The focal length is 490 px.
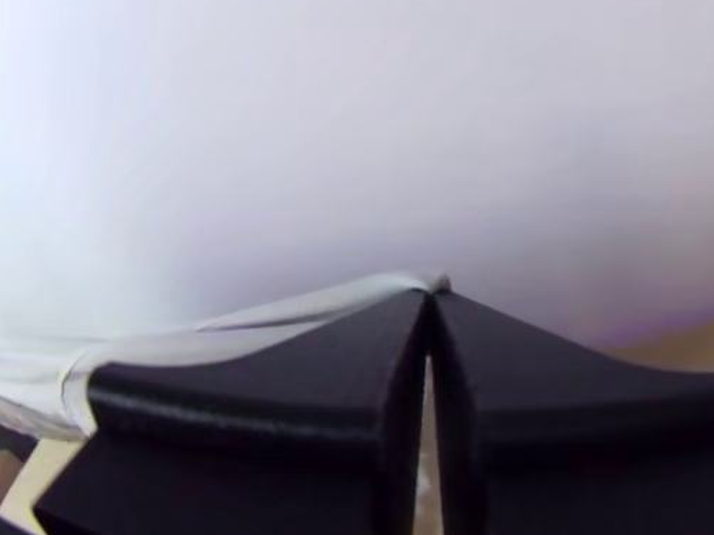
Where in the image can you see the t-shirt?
(177, 344)

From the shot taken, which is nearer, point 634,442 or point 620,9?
point 634,442

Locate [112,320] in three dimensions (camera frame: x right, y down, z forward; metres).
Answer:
(-0.408, 0.103, 0.746)

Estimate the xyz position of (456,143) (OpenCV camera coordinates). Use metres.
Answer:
(0.091, -0.114, 0.436)

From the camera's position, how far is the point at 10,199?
0.652 m

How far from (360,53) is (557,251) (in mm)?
283

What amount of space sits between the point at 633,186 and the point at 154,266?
59.0 cm

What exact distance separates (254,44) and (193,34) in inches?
2.74

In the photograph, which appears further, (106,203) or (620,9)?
(106,203)

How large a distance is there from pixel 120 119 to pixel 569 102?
48.1cm

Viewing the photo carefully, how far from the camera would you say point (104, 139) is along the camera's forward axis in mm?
527

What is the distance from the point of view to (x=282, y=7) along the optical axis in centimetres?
39.0

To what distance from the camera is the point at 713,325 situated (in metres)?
0.437

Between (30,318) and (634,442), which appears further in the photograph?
(30,318)

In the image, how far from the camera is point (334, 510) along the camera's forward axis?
0.039 metres

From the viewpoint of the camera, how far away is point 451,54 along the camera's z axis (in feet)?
1.264

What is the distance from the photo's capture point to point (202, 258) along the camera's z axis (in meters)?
0.601

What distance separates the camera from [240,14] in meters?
0.402
